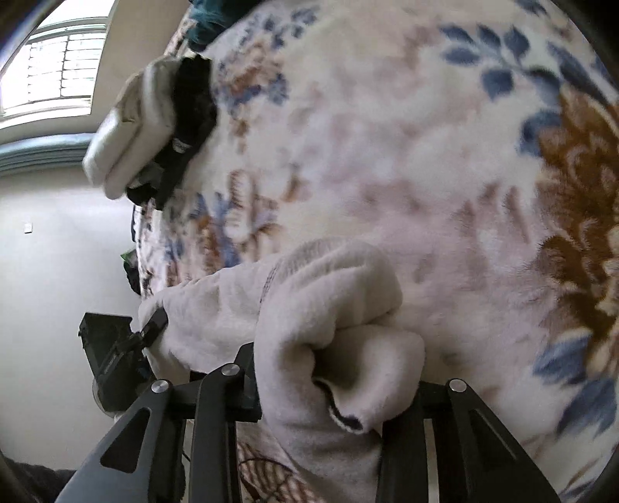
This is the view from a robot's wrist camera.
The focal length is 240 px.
Is it the point at (252, 399) or the blanket at (387, 155) that's closer to the camera?
the point at (252, 399)
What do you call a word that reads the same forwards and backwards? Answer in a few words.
A palindrome
how far away is the point at (455, 241) from the camera in this shot
No need to be exact.
about 0.10m
Checking: how far is the point at (156, 141) from my camera right now? No need to be exact.
about 0.33m
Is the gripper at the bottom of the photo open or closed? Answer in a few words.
Partly open, with cloth between its fingers
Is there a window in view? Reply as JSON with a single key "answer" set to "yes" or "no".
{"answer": "yes"}
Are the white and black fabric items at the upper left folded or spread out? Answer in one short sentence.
They are folded and stacked in a pile.
